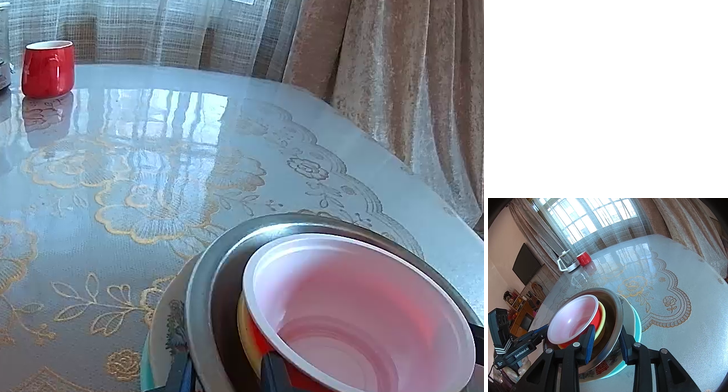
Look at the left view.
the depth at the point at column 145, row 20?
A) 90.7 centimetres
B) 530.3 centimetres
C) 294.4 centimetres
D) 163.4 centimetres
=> A
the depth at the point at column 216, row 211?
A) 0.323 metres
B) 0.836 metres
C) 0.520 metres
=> A
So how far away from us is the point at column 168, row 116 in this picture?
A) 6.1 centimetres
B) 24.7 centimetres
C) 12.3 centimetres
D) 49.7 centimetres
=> D
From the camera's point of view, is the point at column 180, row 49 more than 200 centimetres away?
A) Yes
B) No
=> B
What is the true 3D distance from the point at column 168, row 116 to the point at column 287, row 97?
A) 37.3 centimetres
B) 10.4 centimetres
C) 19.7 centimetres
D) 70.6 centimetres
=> A
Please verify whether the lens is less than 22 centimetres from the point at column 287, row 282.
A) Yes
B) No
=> A
